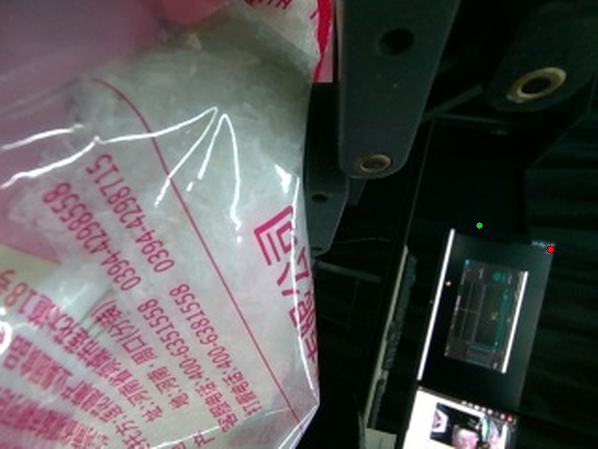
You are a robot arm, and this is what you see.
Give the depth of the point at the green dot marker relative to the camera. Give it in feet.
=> Close to 5 ft.
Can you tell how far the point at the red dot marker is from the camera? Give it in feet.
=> Its depth is about 5 ft.
